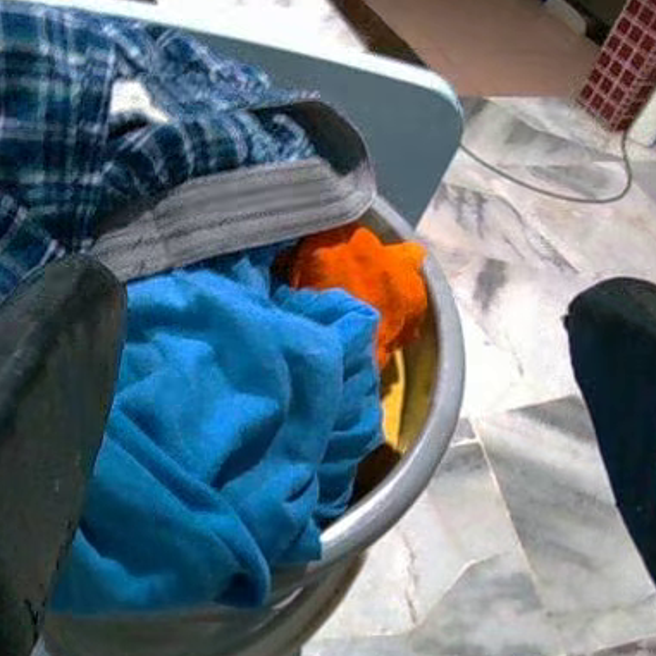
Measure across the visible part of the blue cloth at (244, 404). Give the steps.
True size ≈ 13.2 cm
Edges: (196, 603), (273, 285)
Size in the image = √((273 − 196)² + (603 − 285)²) = 327 px
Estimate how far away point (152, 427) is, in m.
0.23
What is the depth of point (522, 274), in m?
1.36
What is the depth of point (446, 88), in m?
0.49
